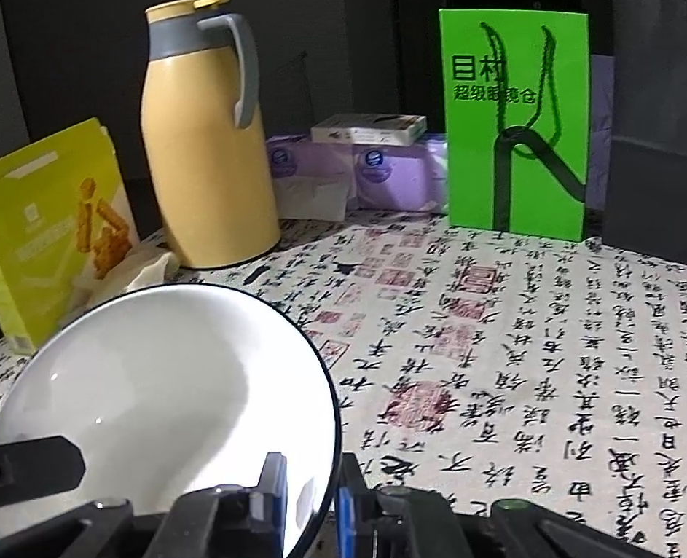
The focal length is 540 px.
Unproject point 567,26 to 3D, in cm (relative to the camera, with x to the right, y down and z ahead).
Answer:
(25.1, -28.7, 52.3)

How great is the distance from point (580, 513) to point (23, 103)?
308.5cm

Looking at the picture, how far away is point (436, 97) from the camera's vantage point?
3.764 metres

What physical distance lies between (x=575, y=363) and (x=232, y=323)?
34.9cm

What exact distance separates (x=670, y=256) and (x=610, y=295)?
139 mm

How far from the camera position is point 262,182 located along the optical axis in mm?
636

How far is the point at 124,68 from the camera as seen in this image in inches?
113.33

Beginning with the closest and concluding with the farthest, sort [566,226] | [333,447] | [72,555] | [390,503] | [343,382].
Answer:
[72,555]
[390,503]
[333,447]
[343,382]
[566,226]

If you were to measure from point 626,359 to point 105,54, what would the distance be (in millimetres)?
3187

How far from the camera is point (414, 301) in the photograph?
1.729ft

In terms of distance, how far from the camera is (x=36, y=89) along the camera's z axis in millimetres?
2514

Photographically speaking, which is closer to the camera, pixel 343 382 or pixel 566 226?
pixel 343 382

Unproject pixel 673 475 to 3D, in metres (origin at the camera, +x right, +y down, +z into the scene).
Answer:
(0.227, 0.125, 0.300)

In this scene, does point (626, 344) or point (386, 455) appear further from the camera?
point (626, 344)

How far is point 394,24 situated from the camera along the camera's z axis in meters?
3.356

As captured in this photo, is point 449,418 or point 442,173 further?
point 442,173

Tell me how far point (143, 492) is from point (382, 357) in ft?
0.996

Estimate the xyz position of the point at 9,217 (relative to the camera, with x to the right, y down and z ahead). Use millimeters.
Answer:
(-320, -68, 450)

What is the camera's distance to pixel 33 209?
1.577ft

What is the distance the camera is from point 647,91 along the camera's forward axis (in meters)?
0.513

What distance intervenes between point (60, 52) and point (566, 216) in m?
2.947

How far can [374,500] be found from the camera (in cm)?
10.1

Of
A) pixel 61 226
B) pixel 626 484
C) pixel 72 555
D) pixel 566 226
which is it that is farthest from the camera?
pixel 566 226
